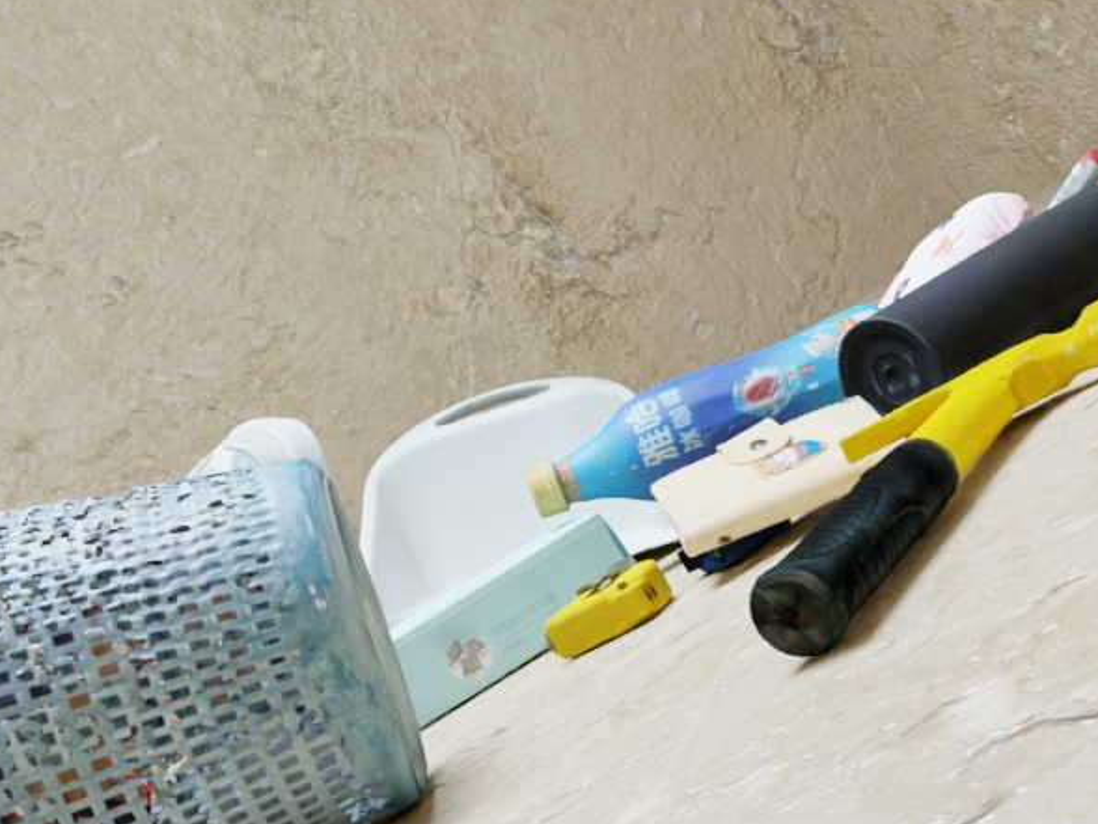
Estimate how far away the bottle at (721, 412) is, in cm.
96.0
